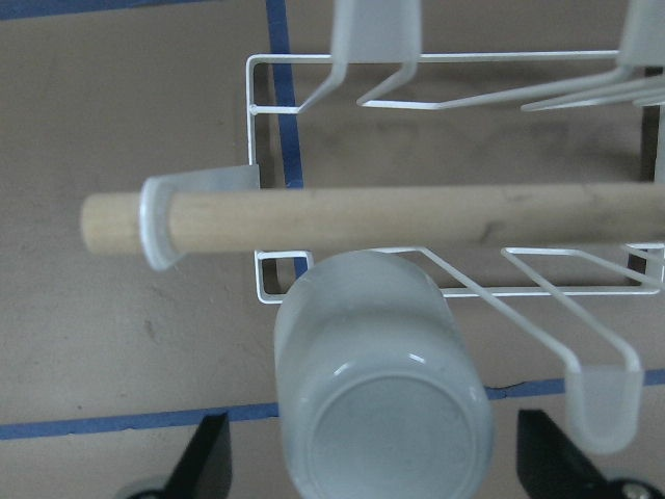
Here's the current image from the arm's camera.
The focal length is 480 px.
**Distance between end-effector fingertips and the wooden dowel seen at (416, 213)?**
9 centimetres

